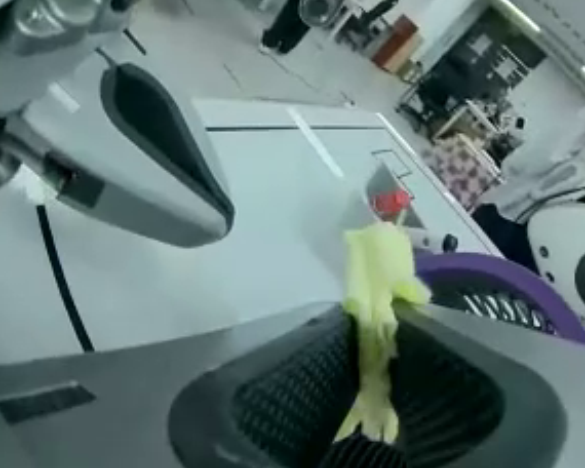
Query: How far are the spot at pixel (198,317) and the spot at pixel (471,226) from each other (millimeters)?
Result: 580 mm
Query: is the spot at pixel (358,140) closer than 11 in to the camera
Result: nope
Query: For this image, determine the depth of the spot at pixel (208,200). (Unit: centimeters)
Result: 15.2 cm
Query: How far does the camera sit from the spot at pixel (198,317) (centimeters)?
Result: 23.7 cm
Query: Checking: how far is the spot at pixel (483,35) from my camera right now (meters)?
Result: 3.833 m
